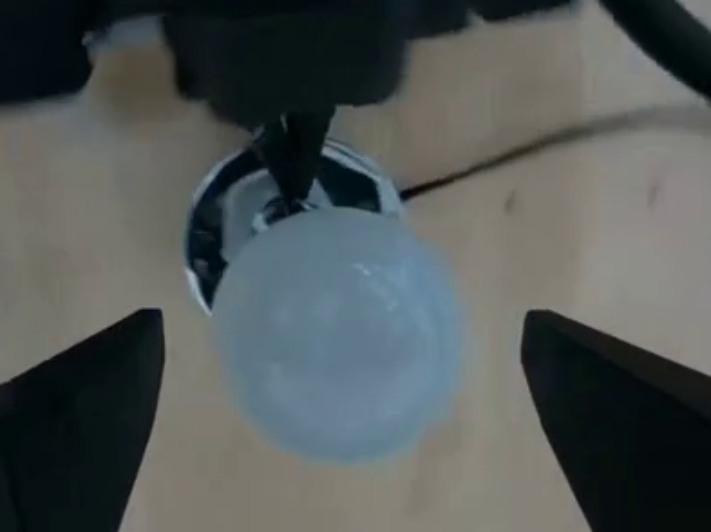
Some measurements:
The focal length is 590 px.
fingertip distance (the lightbulb @ (337, 332)) (centimeters) = 1.7
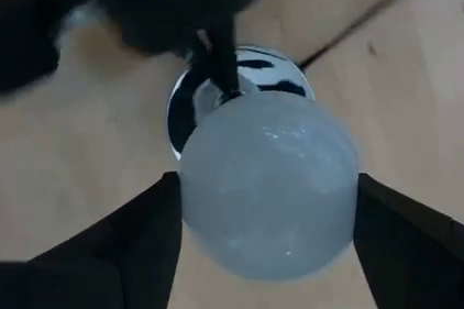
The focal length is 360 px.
fingertip distance (the lightbulb) (centimeters) = 1.2
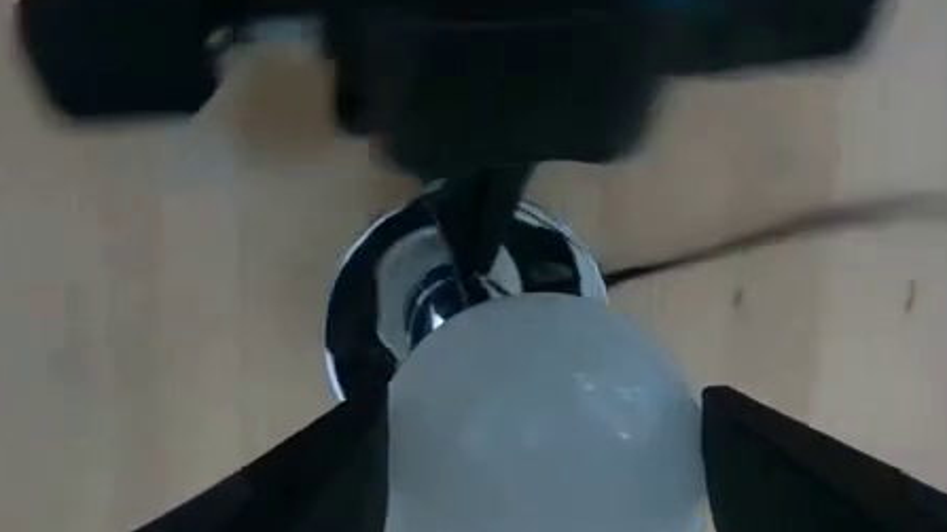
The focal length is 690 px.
fingertip distance (the white globe @ (549, 463)) (centimeters) = 1.0
